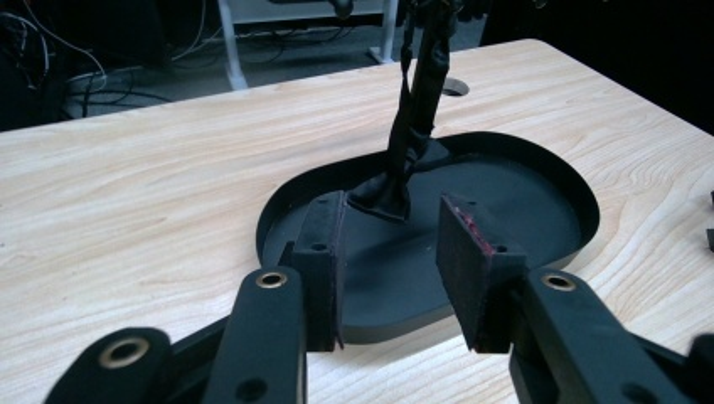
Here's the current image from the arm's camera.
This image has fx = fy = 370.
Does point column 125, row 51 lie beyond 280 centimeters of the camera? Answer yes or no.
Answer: No.
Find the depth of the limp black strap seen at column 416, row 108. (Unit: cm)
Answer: 25.2 centimeters.
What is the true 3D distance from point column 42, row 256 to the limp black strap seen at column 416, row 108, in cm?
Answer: 30.0 centimeters.
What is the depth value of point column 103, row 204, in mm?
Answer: 313 millimeters.
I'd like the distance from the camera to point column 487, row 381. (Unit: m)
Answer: 0.240 meters.
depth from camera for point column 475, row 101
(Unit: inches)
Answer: 18.5 inches.
